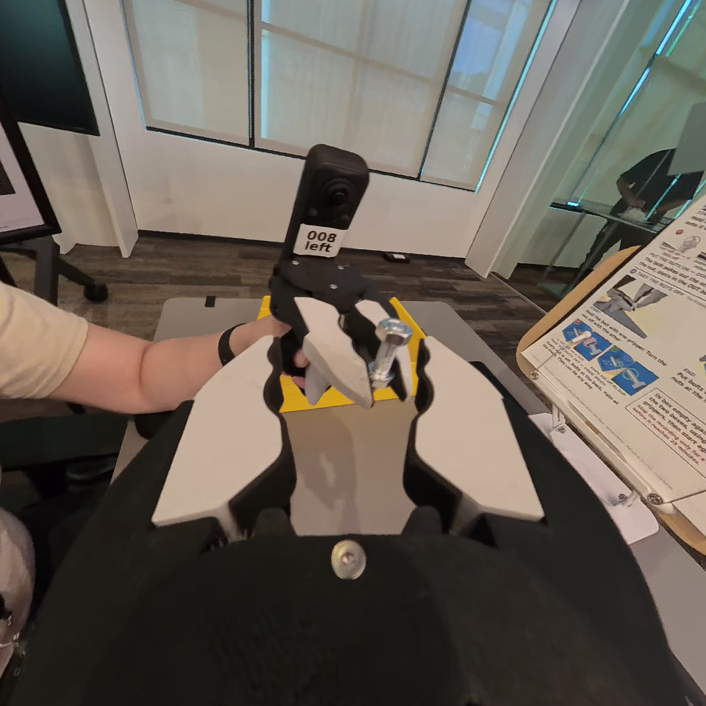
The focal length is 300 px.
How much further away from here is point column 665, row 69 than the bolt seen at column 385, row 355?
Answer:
2.8 meters
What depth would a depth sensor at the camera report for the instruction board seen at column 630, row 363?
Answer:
0.4 meters
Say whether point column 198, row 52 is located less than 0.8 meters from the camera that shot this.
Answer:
nope
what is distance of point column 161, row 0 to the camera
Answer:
1.8 meters
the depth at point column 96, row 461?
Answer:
0.6 meters
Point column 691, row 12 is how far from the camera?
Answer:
2.7 meters
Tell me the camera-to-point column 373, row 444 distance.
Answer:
0.5 meters
